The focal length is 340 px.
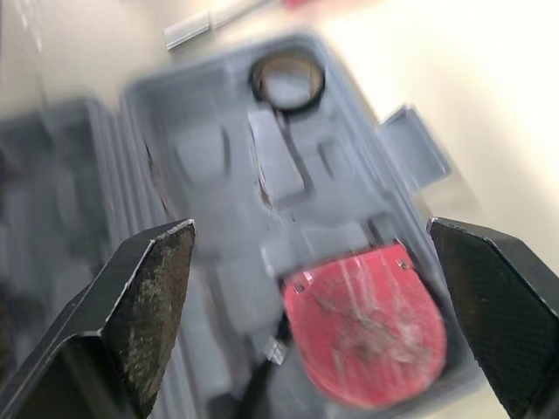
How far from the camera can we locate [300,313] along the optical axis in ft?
0.444

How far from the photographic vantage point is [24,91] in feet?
0.696

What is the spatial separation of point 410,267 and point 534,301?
87 mm

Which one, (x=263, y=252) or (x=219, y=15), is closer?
(x=263, y=252)

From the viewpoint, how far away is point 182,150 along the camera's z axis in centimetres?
18.4

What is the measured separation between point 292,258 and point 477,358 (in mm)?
92

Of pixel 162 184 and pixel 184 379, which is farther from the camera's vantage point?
pixel 162 184

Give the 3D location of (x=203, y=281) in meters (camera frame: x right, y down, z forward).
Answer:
(-0.035, 0.033, 0.156)

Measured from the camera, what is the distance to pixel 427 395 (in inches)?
5.24

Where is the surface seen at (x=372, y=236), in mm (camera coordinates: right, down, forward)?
(44, 12, 162)

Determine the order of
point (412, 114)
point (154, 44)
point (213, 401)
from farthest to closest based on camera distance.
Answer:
point (154, 44) → point (412, 114) → point (213, 401)

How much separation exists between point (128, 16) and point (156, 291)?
23.7cm

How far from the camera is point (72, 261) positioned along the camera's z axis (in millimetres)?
160

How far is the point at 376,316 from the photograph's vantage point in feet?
0.448

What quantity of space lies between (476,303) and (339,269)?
0.233 feet

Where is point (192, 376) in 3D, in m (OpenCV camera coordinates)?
(-0.035, 0.067, 0.137)

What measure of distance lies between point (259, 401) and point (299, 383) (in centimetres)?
1.7

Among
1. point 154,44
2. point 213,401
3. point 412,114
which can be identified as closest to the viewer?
point 213,401

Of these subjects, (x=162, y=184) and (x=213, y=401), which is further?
(x=162, y=184)

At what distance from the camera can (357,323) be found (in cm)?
13.4

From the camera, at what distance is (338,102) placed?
0.189 m

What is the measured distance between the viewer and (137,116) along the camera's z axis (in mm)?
187

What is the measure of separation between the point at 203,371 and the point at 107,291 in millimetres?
93
